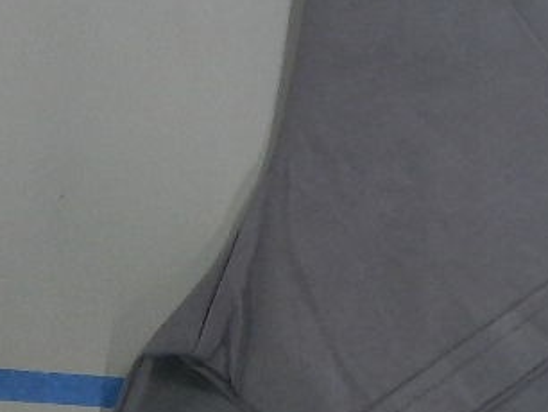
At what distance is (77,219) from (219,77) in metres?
0.075

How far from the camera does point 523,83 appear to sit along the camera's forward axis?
1.095 ft

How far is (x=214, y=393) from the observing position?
0.929 ft

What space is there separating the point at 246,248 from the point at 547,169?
0.406 ft

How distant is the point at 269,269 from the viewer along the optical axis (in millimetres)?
298

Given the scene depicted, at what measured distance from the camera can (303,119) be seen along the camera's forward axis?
318 millimetres

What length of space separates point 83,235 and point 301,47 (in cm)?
11.1

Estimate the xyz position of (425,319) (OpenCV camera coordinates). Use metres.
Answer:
(0.055, 0.041, 0.299)

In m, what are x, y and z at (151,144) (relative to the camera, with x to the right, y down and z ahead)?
(-0.045, -0.023, 0.310)

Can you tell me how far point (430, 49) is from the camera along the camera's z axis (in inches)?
13.16

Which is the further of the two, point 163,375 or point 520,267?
point 520,267

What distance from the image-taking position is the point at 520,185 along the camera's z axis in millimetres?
320

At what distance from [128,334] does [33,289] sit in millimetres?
35

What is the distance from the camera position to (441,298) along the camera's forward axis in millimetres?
302

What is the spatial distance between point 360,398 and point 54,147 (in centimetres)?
14.0

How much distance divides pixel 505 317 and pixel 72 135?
17.2 centimetres

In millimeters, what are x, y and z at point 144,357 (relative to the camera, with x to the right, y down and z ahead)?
(-43, 51, 283)

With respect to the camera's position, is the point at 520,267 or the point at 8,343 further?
the point at 520,267

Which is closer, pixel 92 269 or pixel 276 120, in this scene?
pixel 92 269

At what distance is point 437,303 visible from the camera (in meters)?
0.301

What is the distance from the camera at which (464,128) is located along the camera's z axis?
0.325m
